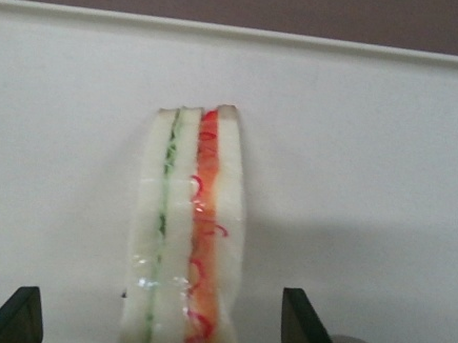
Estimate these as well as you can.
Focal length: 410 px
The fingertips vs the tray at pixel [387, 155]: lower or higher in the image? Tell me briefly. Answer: In the image, the fingertips appear lower than the tray at pixel [387, 155].
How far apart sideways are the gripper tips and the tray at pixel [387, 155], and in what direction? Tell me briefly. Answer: Should be 0.128 m to the right.
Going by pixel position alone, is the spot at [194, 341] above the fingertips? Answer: No.
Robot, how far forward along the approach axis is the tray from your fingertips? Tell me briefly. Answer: Still 0.089 m.
